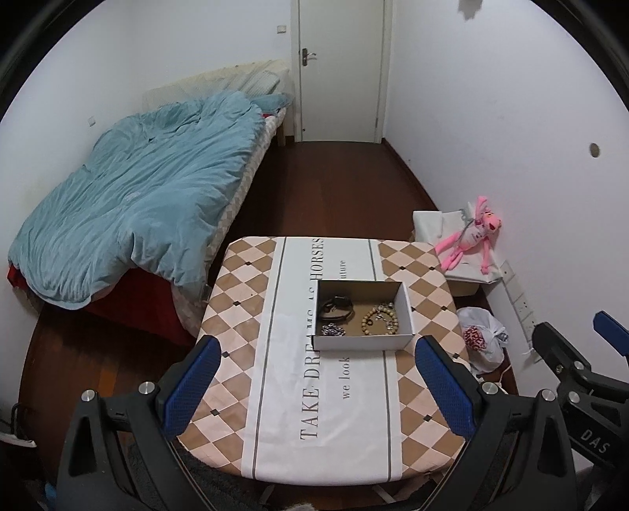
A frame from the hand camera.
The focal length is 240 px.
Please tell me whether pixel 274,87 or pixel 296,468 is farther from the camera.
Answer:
pixel 274,87
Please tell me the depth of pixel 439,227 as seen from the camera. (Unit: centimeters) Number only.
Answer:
105.8
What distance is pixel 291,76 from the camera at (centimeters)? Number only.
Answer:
170.1
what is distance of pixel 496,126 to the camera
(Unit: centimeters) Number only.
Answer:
68.3
